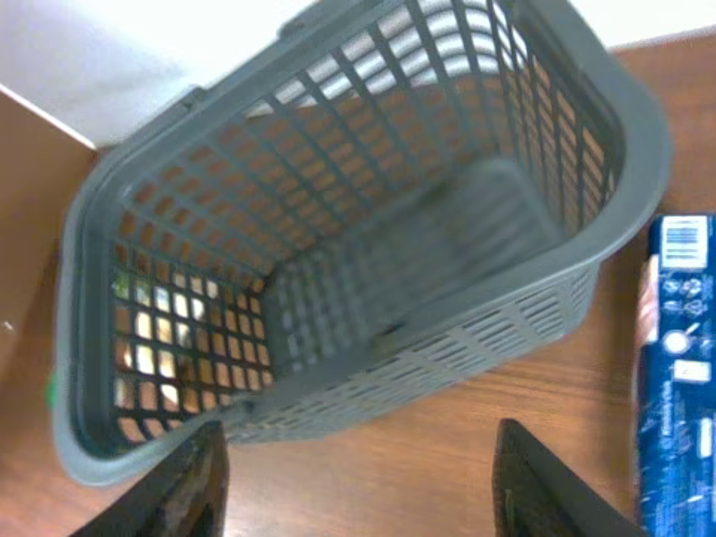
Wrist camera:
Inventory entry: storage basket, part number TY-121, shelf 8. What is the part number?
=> TY-121
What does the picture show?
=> It shows an empty grey plastic basket on a wooden surface, with a blue package beside it and dark gripper fingers in the foreground.
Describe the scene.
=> An empty grey plastic basket with slotted sides sits on a brown wooden surface. A blue package with a white barcode label lies to its right, and something partly hidden can be seen behind the basket's left end. Two dark gripper fingers reach in from the bottom edge.
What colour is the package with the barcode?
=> The package is mostly blue.
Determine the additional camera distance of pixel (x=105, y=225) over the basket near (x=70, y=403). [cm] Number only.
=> 10.3
